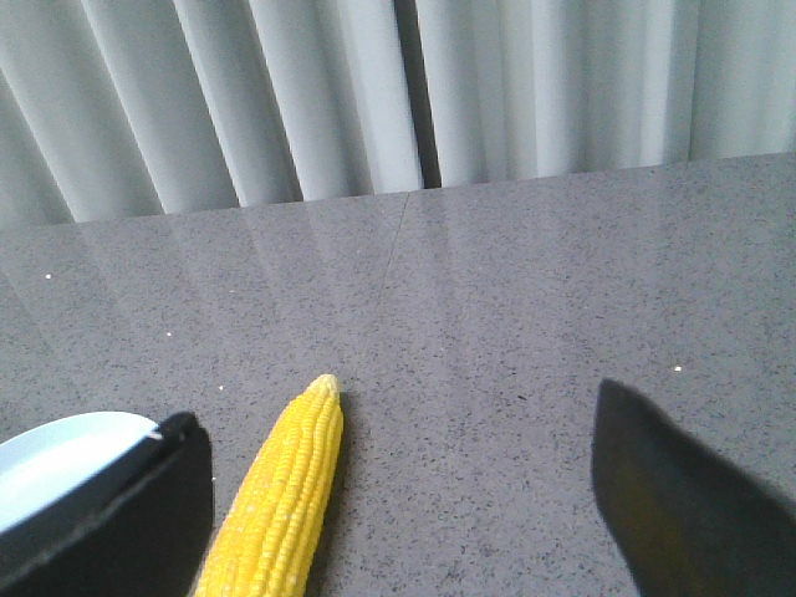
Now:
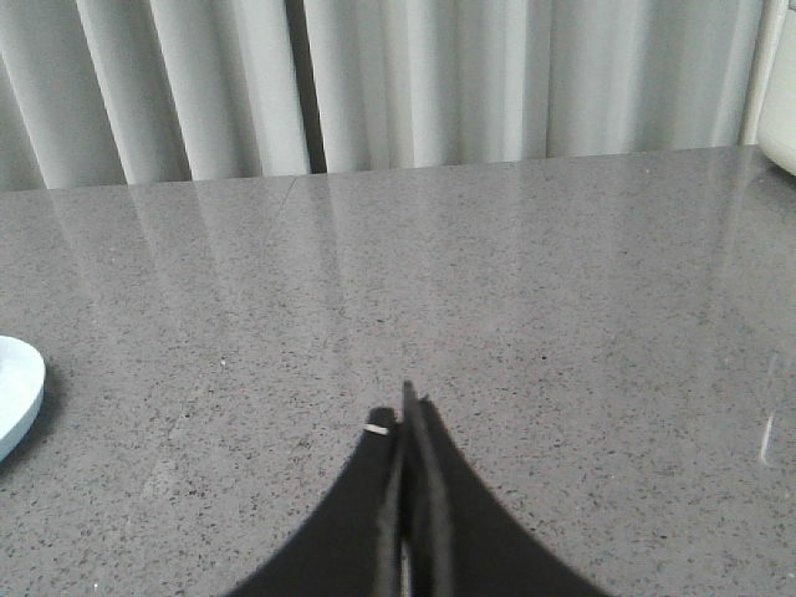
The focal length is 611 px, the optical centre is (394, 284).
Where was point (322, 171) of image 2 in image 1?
[436, 185]
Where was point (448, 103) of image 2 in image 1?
[576, 106]
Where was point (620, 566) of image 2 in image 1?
out of view
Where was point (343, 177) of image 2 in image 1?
[461, 192]
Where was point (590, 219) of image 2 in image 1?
[759, 250]
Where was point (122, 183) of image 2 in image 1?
[235, 206]
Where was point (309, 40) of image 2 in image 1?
[421, 48]
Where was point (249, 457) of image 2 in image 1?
[396, 584]
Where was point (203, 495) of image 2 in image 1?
out of view
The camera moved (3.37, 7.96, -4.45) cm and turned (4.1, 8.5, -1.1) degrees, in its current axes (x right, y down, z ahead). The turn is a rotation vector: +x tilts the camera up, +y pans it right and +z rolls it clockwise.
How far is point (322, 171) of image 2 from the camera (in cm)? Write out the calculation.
Same point in image 1: (436, 185)
Lens distortion: small
With the camera's turn undone = (436, 185) rotated by (-4.1, -8.5, 1.1) degrees = (347, 229)
Parallax in y = 229 - 171 = 58 px
Pixels from centre = 229 - 284 = -55 px
Depth = (focal length * move down - pixels from centre * move ahead) / parallax = (611 * 7.96 - (-55) * (-4.45)) / 58 = (4863.56 - 244.75) / 58 = 4618.81 / 58 = 79.6 cm
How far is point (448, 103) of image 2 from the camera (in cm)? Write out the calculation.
Same point in image 1: (576, 106)
Lens distortion: small
With the camera's turn undone = (576, 106) rotated by (-4.1, -8.5, 1.1) degrees = (481, 160)
Parallax in y = 160 - 103 = 57 px
Pixels from centre = 160 - 284 = -124 px
Depth = (focal length * move down - pixels from centre * move ahead) / parallax = (611 * 7.96 - (-124) * (-4.45)) / 57 = (4863.56 - 551.8) / 57 = 4311.76 / 57 = 75.6 cm
